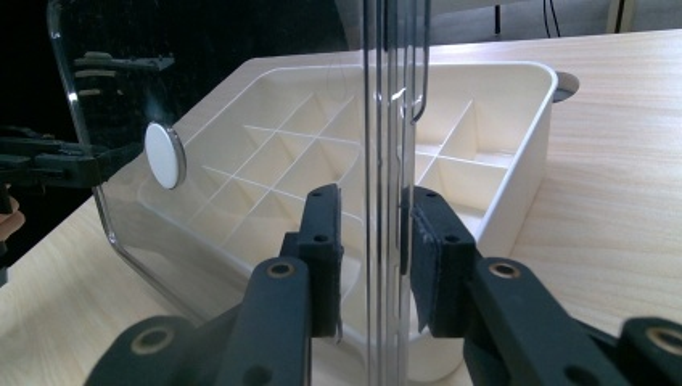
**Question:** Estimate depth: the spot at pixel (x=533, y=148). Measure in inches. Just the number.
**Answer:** 7.9

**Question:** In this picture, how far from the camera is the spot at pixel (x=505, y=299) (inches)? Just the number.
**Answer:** 2.4

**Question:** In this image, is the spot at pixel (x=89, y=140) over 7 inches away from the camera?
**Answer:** Yes

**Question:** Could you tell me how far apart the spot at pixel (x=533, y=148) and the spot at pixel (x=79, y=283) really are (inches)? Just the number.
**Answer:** 18.3

